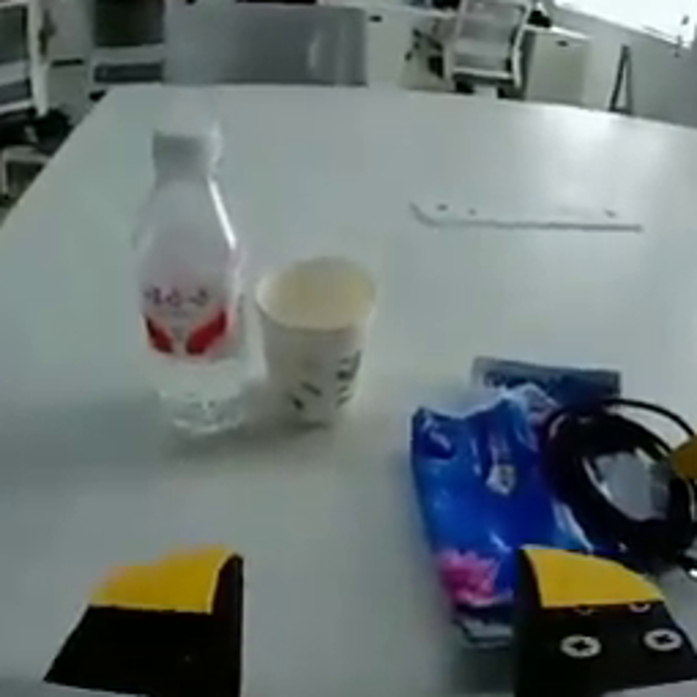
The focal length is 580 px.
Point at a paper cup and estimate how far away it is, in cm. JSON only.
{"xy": [312, 334], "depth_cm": 28.9}
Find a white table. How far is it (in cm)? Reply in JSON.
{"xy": [389, 170], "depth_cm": 69.7}
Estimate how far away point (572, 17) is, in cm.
392.6
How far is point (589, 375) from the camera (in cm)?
35.6
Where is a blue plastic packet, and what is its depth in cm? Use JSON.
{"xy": [476, 504], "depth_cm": 27.7}
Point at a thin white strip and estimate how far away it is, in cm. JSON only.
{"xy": [517, 217], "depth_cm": 62.2}
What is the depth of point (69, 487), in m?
0.27
